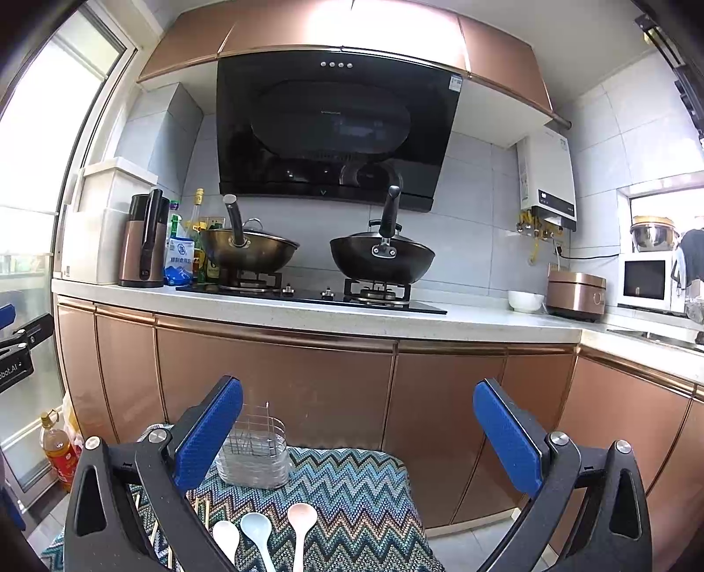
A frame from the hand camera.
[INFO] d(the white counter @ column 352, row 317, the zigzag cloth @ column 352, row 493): 35.2 centimetres
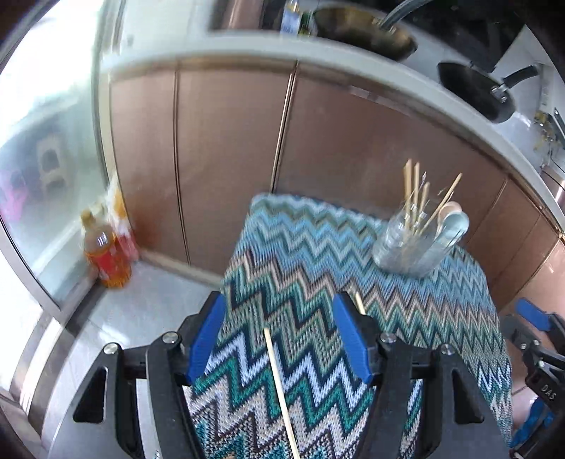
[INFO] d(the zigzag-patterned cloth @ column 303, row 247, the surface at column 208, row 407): 28.0 centimetres
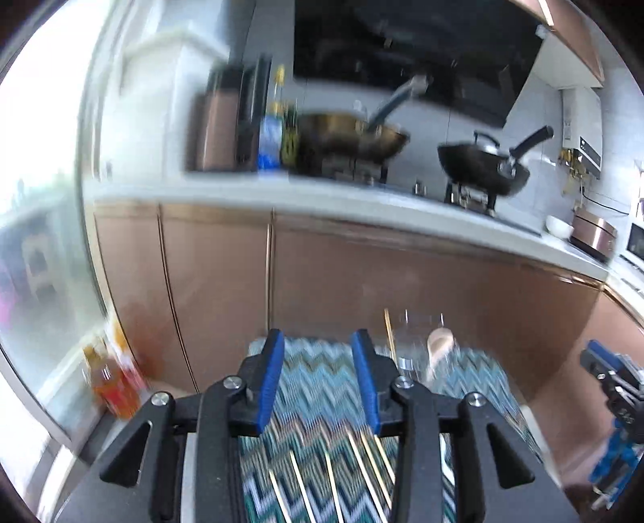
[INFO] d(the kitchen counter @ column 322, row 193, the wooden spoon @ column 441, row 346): 33.0 centimetres
